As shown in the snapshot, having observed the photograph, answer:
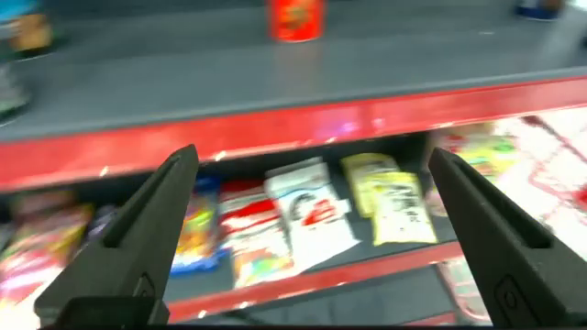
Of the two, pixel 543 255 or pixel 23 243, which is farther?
pixel 23 243

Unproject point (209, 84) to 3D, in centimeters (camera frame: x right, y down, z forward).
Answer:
(-9.1, -9.3, 32.9)

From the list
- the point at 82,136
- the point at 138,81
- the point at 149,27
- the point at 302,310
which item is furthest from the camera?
the point at 302,310

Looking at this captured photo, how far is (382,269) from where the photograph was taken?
25.49 inches

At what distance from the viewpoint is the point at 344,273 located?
62.7 centimetres

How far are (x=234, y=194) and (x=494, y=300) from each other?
2.123 feet

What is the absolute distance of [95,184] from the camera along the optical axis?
0.693m

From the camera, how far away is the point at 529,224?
3.40 inches

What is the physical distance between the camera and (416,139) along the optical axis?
0.804 meters

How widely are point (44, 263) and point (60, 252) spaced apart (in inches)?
1.14

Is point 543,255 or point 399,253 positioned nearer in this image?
point 543,255

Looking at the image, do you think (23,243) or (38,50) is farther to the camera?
(23,243)

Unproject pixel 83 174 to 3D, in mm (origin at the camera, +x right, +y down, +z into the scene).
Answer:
(-195, 4, 280)

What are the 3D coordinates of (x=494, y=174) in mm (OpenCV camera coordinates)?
(421, 9, 627)

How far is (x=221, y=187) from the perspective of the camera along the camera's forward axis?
2.392ft

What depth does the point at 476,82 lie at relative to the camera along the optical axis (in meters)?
0.331

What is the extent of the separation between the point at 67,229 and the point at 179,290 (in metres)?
0.287

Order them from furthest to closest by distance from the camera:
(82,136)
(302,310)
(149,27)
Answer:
1. (302,310)
2. (149,27)
3. (82,136)

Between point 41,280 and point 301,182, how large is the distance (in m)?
0.538

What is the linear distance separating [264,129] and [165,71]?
5.91 inches

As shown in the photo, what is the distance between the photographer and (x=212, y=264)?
1.933ft

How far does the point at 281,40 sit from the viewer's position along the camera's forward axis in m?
0.409

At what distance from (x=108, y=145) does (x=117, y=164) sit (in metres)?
0.019
